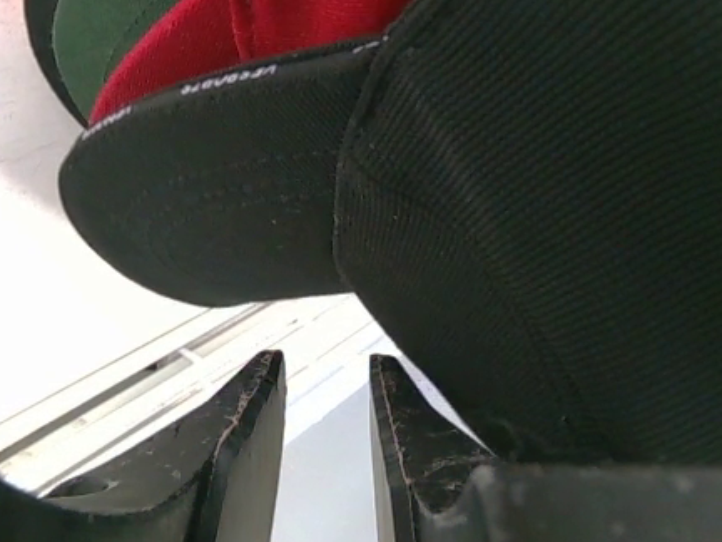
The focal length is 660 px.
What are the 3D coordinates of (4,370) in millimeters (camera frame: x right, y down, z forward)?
(-130, 36, 235)

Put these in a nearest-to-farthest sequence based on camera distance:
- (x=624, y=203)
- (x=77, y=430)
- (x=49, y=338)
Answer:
(x=624, y=203) → (x=49, y=338) → (x=77, y=430)

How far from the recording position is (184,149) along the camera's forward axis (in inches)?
4.59

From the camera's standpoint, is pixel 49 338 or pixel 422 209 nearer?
pixel 422 209

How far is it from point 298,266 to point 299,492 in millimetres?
327

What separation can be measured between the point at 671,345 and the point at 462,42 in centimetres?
4.1

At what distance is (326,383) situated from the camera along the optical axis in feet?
1.33

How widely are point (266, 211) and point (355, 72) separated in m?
0.04

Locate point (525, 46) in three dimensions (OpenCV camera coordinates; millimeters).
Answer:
(18, -24, 72)

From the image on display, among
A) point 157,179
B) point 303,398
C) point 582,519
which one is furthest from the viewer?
point 303,398

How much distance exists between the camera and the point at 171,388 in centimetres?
30.4

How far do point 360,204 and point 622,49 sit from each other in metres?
0.05

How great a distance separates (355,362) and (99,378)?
18.4 cm

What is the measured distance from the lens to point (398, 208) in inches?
3.86

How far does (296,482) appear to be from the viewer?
0.42 meters

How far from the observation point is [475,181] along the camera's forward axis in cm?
8.4

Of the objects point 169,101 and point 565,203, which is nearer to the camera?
point 565,203

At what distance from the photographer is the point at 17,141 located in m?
0.21

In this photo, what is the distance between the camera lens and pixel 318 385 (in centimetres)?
39.8

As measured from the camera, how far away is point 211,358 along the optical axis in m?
0.32

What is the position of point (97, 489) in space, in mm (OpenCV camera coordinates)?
(-29, 24, 70)

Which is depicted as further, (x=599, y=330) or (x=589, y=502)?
(x=599, y=330)
